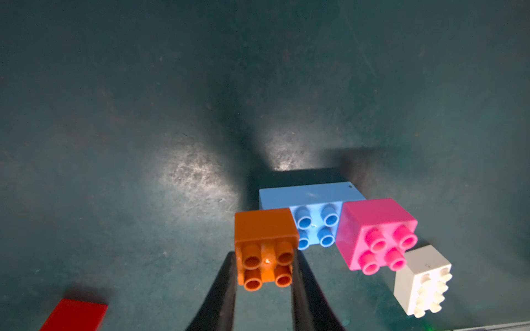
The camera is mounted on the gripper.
Question: Horizontally in the camera view, the space between the orange brick at (265, 235) and the pink brick at (376, 236) lies on which side of the orange brick at (265, 235), right or left?
Answer: right

Question: Were the pink brick at (376, 236) swapped with the orange brick at (265, 235), would the pink brick at (376, 236) move toward the right side of the frame?
Answer: no

